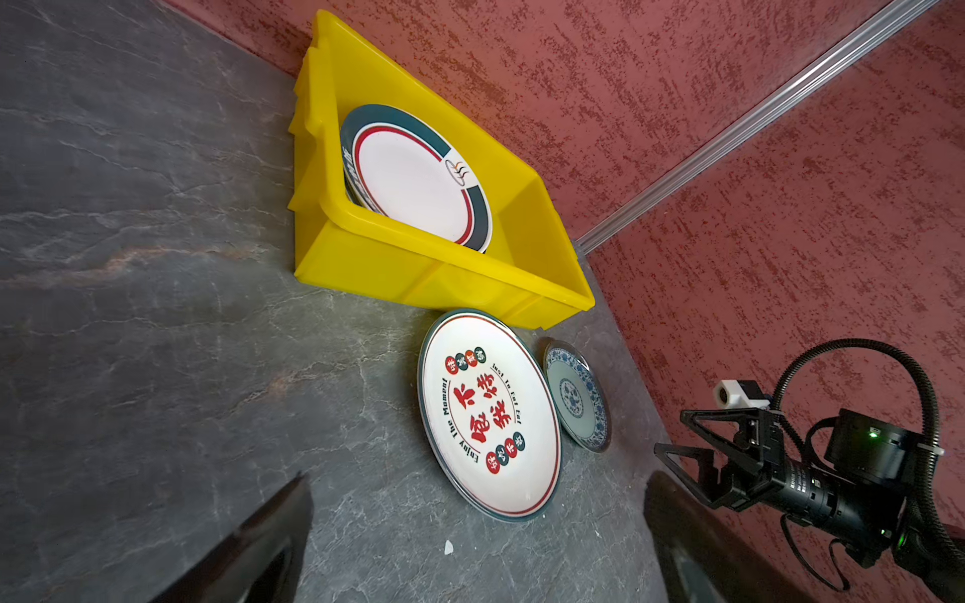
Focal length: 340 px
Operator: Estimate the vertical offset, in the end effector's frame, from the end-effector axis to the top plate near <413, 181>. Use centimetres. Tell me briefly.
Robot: Should be 2.9 centimetres up.
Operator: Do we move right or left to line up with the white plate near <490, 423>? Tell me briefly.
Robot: Right, I think.
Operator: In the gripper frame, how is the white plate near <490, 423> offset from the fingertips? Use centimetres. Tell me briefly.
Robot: It's 1.5 centimetres right, 17.4 centimetres down and 19.6 centimetres forward.
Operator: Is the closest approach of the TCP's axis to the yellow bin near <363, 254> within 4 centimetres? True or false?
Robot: false
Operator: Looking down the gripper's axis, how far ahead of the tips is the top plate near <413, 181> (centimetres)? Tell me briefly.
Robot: Looks like 32.7 centimetres.
